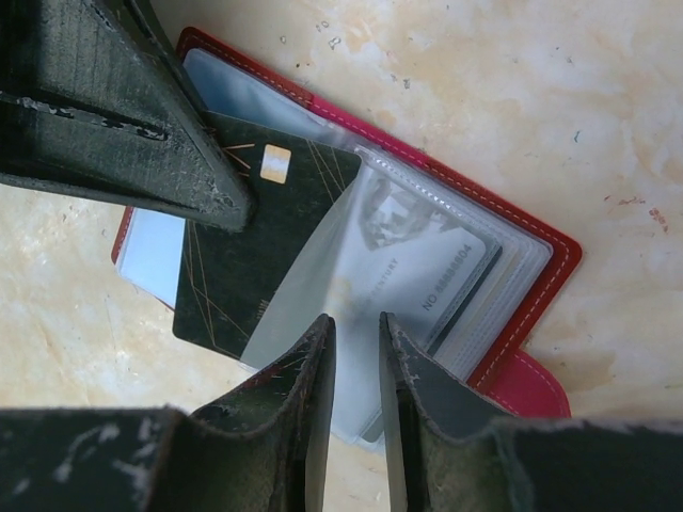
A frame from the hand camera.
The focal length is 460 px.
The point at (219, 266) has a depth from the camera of 6.4 in.
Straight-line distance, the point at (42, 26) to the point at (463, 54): 4.7 in.
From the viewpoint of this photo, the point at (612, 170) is 5.3 in away.
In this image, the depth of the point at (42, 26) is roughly 5.1 in.
